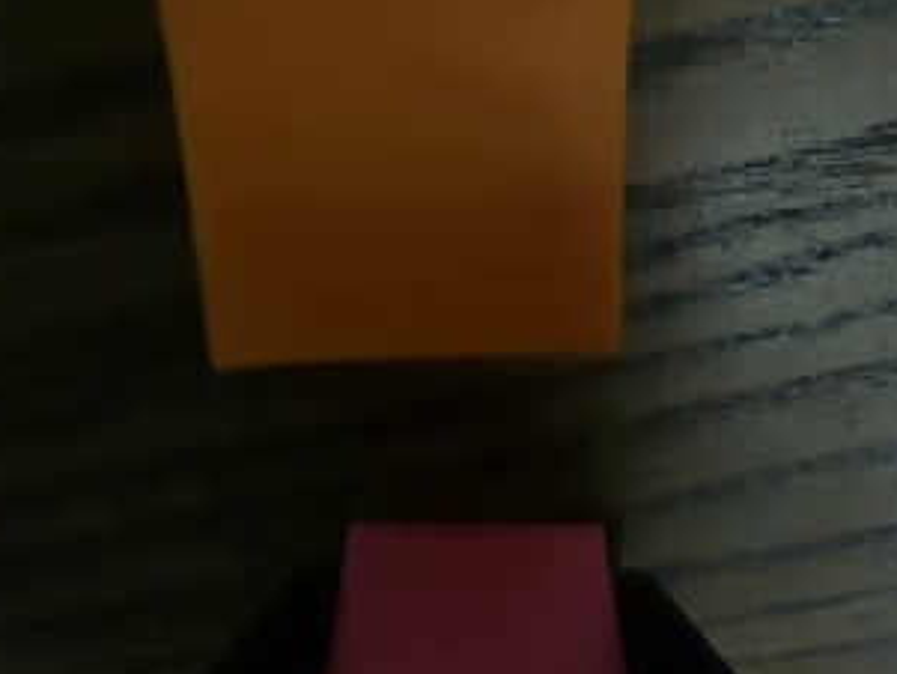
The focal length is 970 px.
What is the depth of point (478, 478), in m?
0.094
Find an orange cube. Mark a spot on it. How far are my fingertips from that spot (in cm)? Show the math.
Where the fingertips would meet: pixel (463, 628), depth ~ 9.6 cm
Orange cube: pixel (400, 34), depth ~ 5.1 cm
Ahead = object depth - fingertip depth = 5.1 - 9.6 = -4.5 cm
Right of the fingertips ~ -0.3 cm
Down from the fingertips ~ -4.8 cm
Total distance = sqrt(ahead**2 + right**2 + down**2) = sqrt((-4.5)**2 + (-0.3)**2 + (-4.8)**2) = 6.6 cm
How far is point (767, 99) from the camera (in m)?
0.081
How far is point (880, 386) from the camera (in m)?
0.092
